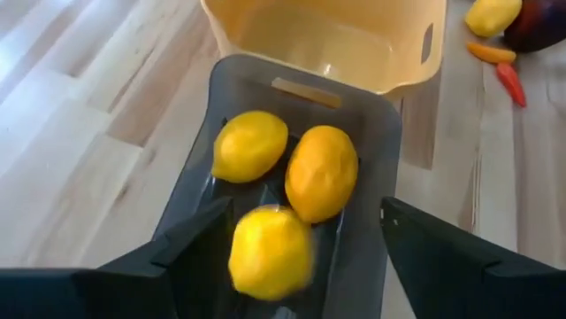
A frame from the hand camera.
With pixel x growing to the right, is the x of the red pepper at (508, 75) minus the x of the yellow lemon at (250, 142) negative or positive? Positive
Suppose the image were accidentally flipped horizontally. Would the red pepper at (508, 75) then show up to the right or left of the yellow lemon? Left
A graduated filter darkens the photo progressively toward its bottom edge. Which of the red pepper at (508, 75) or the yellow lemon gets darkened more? The yellow lemon
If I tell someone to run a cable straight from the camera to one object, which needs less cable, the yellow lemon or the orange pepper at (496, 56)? The yellow lemon
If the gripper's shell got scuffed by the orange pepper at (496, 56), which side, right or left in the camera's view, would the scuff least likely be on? Left
